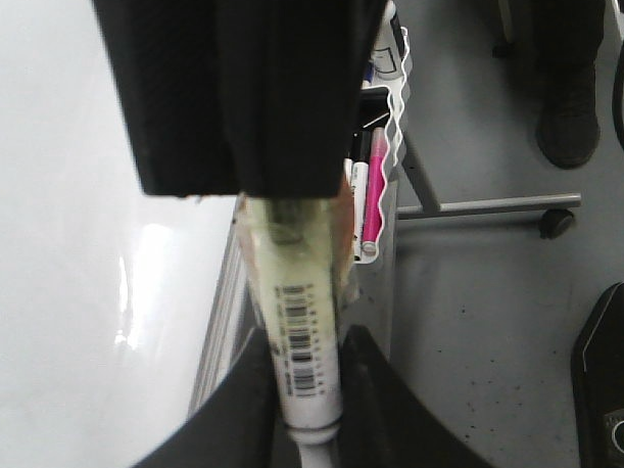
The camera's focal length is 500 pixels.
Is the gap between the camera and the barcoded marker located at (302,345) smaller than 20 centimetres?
Yes.
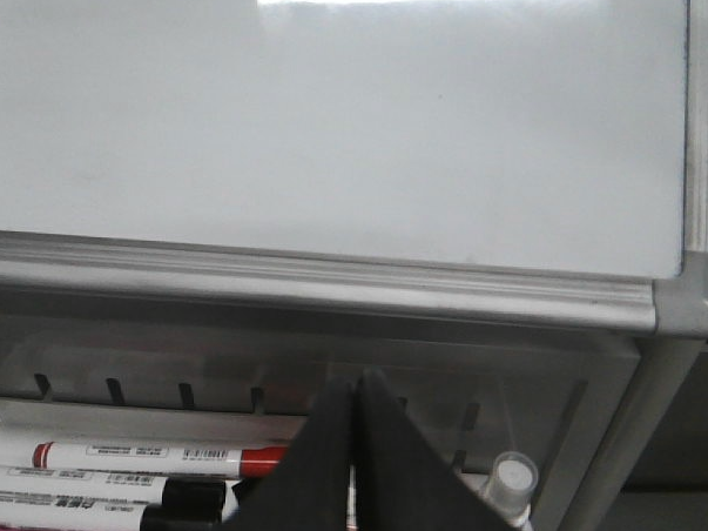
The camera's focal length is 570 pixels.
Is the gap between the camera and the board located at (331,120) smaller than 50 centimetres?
Yes.
